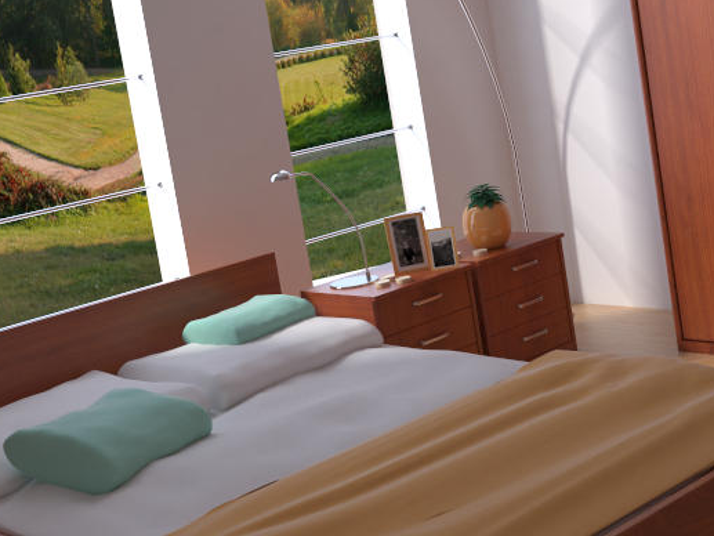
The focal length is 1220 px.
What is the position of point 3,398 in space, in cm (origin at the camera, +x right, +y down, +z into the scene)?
(-101, 37, 350)

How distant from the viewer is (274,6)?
6483 mm

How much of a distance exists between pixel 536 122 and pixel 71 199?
2431 mm

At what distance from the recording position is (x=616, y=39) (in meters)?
4.64

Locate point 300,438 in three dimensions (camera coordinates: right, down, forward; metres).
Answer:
(-0.13, 0.40, 2.91)

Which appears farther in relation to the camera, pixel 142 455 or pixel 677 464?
pixel 142 455

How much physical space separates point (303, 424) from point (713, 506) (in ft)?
3.37

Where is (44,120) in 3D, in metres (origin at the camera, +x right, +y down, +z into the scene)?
(-1.55, -0.73, 5.99)

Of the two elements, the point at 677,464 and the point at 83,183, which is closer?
the point at 677,464

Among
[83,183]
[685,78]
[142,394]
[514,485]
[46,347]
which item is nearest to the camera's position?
[514,485]

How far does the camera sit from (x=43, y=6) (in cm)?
595

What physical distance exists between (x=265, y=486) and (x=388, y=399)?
62 cm

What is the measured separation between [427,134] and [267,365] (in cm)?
176

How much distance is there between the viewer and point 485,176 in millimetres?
5099

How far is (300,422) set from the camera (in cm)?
300

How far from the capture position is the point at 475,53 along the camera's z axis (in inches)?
198

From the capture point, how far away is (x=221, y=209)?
426 cm

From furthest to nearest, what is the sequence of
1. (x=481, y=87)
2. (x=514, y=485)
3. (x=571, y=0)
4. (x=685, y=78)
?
(x=481, y=87)
(x=571, y=0)
(x=685, y=78)
(x=514, y=485)

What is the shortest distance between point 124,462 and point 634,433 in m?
1.11

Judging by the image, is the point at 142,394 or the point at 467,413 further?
the point at 142,394

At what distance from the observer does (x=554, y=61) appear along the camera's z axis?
16.0 ft

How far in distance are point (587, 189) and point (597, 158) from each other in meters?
0.14

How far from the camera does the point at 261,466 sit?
275 cm
